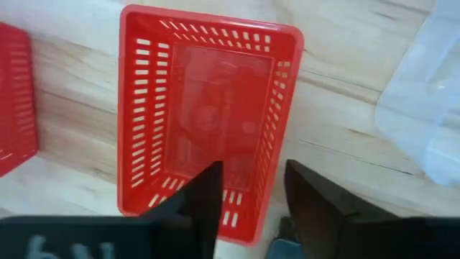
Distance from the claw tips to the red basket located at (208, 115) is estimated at one hundred fourteen millimetres.
